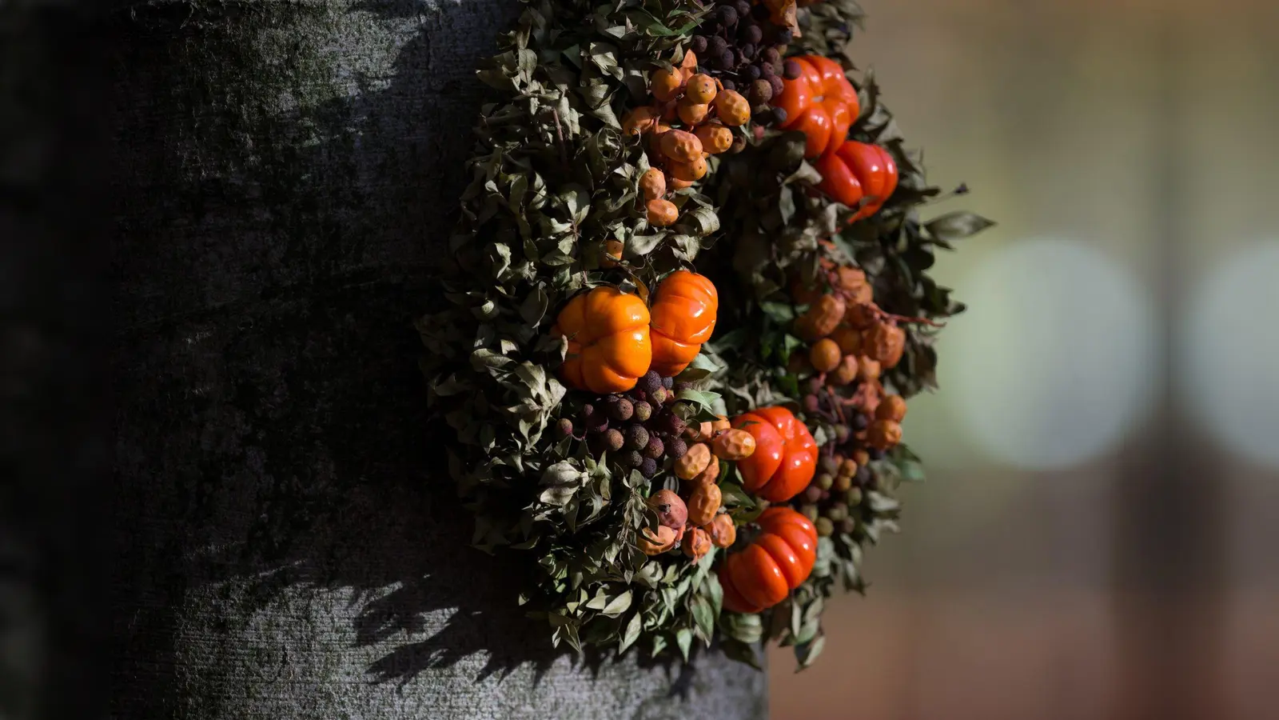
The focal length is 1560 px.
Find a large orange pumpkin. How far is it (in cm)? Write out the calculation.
Pixel: (604, 340)
Edge pixels: (604, 392), (605, 287)
Size in pixels = sqrt((605 - 604)^2 + (392 - 287)^2) = 105 px
Real size ≈ 4.3 cm
Distance from the camera = focal length * real size / size in pixels = 1560 * 4.3 / 105 = 63.9 cm
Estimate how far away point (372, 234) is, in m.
0.68
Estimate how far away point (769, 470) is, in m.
0.70
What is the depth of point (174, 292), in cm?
69.5
